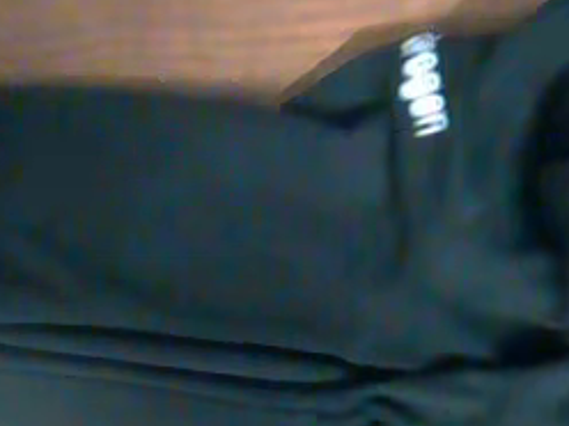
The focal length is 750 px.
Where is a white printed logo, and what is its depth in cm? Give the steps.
Pixel: (418, 92)
Opposite edges: (414, 36), (427, 134)
Size in the image = sqrt((427 - 414)^2 + (134 - 36)^2) = 99 px
True size: about 3.9 cm
Distance from the camera = focal length * true size / size in the image = 750 * 3.9 / 99 = 29.5 cm
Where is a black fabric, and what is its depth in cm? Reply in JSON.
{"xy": [301, 317], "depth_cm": 32.4}
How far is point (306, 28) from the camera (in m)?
0.331
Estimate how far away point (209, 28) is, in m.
0.347
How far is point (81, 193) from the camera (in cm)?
36.5
